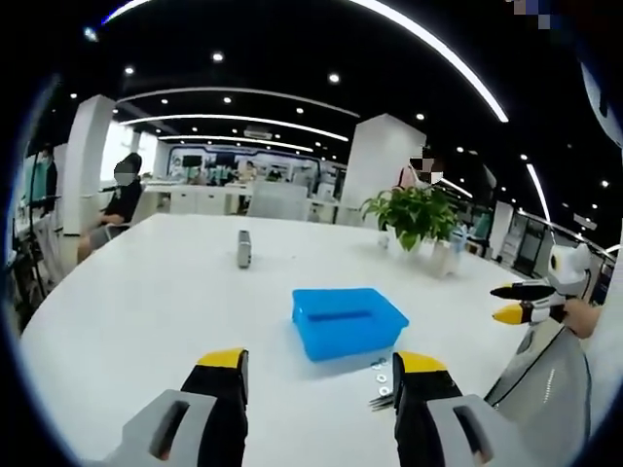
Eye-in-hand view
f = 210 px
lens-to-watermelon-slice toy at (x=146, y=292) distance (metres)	not visible
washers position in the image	(x=377, y=366)
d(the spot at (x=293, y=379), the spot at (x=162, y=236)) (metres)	0.66
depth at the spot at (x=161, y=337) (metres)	0.21
